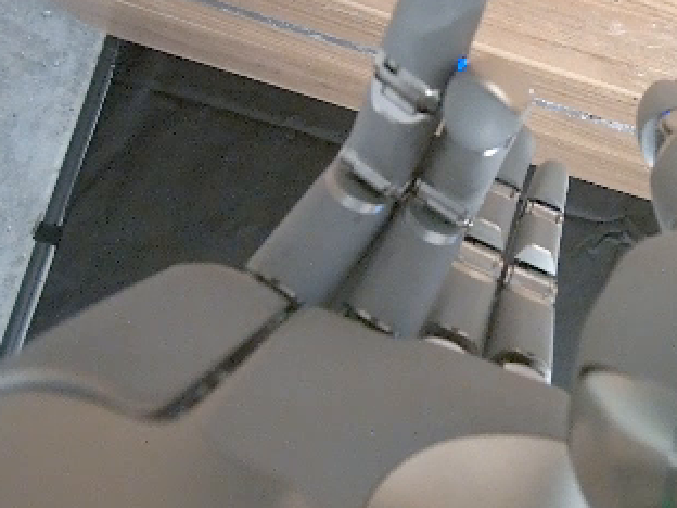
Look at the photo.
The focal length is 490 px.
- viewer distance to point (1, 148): 0.734 m
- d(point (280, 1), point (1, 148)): 0.475 m
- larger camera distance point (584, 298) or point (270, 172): point (270, 172)
